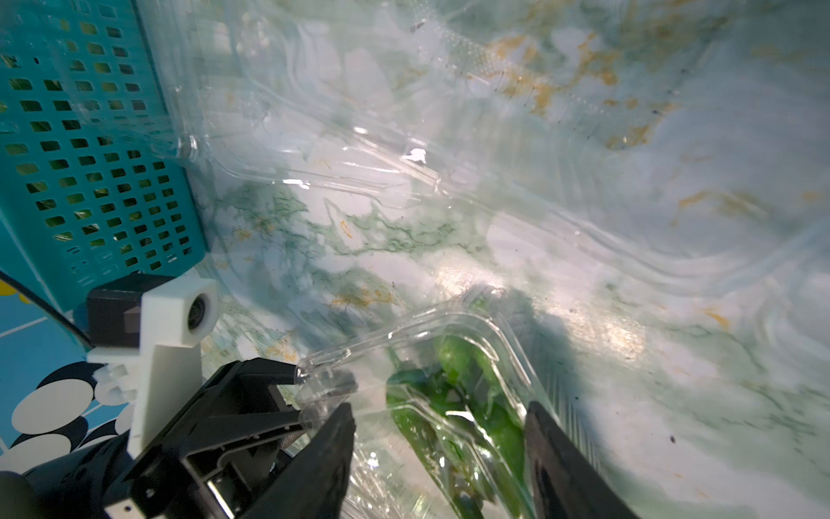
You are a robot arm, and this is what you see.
Starting from the current fingertip position, how should the arm move in the gripper frame to reach the teal basket located at 96,204?
=> Left 9.4 in, up 1.0 in, forward 5.3 in.
